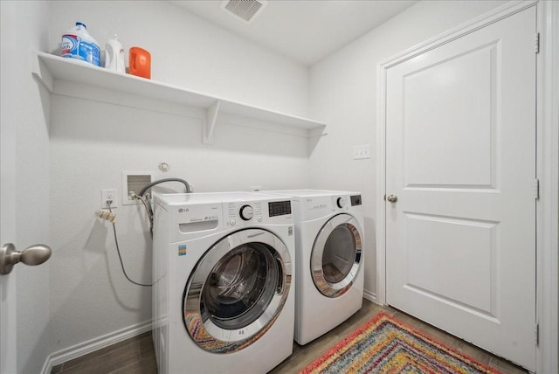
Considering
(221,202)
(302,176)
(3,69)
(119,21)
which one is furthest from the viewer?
(302,176)

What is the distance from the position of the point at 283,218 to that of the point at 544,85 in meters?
1.53

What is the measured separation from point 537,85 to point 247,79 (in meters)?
1.95

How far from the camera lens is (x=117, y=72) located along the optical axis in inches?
46.8

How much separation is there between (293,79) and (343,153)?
1.01 m

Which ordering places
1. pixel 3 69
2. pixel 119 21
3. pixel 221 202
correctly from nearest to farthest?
1. pixel 3 69
2. pixel 221 202
3. pixel 119 21

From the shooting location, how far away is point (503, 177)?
1.24 m

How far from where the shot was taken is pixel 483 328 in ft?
4.30

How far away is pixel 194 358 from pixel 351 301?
112 centimetres

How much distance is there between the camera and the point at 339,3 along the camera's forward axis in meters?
1.60

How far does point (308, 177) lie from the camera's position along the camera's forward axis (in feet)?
8.17

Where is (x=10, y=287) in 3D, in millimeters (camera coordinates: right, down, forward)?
(-625, 234, 493)

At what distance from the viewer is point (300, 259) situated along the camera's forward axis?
1.30 meters

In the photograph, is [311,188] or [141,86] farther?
[311,188]

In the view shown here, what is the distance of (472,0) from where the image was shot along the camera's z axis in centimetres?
133

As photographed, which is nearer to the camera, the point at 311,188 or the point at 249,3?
the point at 249,3

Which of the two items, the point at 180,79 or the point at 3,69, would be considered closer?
the point at 3,69

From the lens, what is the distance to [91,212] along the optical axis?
1.31 metres

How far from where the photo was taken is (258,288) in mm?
1188

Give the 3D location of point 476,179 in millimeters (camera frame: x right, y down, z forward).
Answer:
(1237, -47, 1334)

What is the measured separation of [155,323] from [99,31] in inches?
72.1

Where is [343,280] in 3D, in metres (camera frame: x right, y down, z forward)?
(0.46, 0.68, 1.53)

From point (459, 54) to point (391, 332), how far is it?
192cm
